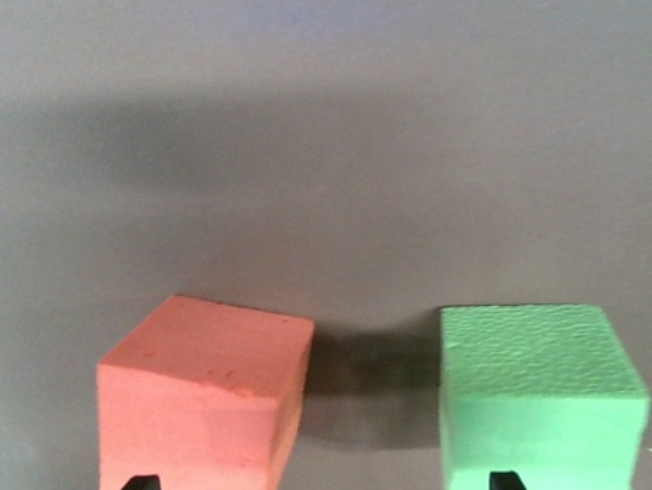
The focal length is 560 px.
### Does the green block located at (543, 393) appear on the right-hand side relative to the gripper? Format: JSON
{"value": true}

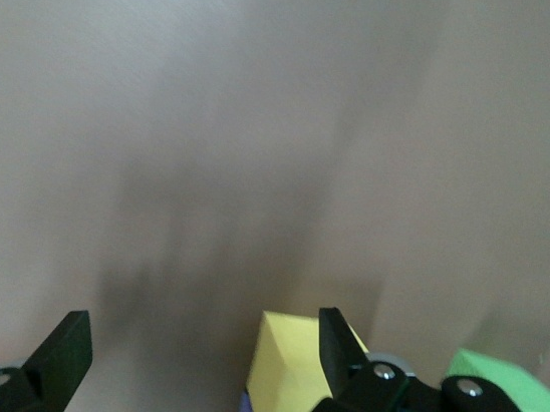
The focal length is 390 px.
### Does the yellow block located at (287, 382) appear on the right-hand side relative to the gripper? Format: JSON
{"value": true}

